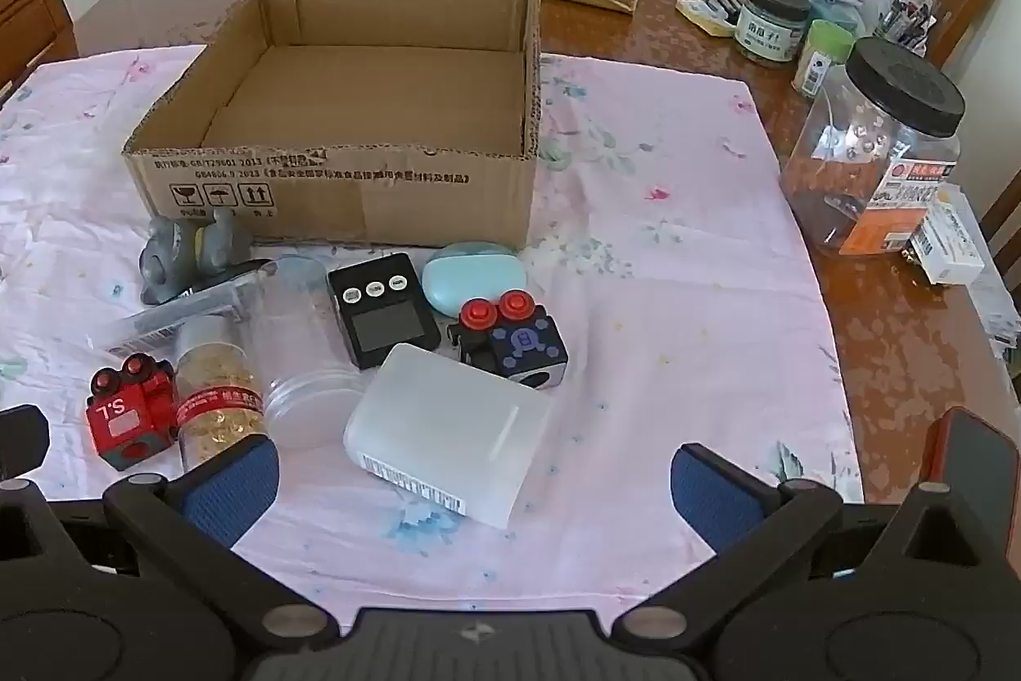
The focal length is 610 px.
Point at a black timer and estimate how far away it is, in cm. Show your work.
Location: (381, 301)
Opposite edges: (342, 323), (424, 296)
Size in pixels = √((424 − 342)² + (323 − 296)²) = 86 px
True size ≈ 4.9 cm
Depth = focal length × true size ÷ size in pixels = 610 × 4.9 ÷ 86 = 34.8 cm
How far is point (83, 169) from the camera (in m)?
0.414
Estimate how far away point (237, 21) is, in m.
0.437
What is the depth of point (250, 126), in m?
0.429
